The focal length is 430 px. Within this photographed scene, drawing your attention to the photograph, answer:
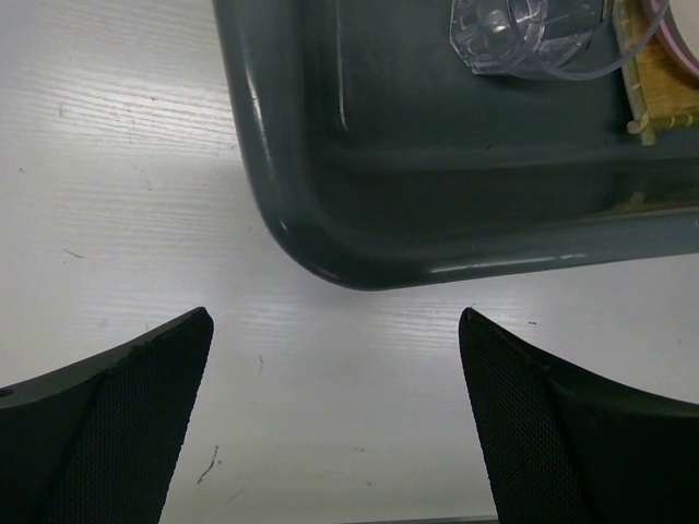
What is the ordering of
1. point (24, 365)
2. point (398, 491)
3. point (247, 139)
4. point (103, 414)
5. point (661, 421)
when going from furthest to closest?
1. point (398, 491)
2. point (24, 365)
3. point (247, 139)
4. point (103, 414)
5. point (661, 421)

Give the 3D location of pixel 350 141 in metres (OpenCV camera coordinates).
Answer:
(0.000, -0.080, 0.277)

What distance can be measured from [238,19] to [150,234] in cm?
19.0

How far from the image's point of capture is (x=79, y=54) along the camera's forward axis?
0.801ft

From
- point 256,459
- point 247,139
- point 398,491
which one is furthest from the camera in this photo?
point 398,491

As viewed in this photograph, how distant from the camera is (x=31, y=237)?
0.888 feet

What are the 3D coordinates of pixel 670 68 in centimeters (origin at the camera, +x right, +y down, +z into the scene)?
(21.6, -13.3, 28.6)

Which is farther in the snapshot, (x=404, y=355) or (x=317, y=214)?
(x=404, y=355)

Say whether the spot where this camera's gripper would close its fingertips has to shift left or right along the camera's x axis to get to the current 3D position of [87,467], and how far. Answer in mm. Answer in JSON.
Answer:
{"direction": "left", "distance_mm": 43}

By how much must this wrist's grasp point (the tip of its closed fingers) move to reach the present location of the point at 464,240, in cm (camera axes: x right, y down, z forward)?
(5.0, -2.6, 1.3)

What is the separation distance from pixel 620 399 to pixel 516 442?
0.099ft

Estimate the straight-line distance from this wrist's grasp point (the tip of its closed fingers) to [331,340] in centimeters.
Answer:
18.3

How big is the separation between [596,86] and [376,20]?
16.1 cm

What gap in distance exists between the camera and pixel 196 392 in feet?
0.433

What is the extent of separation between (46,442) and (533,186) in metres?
0.239

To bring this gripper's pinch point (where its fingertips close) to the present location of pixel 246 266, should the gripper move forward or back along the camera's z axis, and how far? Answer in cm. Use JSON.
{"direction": "forward", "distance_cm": 15.0}

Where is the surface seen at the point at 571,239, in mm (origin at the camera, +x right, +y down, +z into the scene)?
(87, -10, 167)

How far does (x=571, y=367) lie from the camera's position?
9.0cm

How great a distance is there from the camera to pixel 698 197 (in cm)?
20.8

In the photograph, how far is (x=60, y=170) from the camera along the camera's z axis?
10.29 inches

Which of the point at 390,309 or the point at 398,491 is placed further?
the point at 398,491

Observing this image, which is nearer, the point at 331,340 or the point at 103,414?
the point at 103,414

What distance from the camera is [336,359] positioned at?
33.4 centimetres

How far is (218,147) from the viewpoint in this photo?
272mm

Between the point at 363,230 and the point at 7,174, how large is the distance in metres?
0.238

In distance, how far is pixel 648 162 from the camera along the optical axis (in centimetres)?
29.9

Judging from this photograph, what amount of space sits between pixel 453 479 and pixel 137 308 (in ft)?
1.021
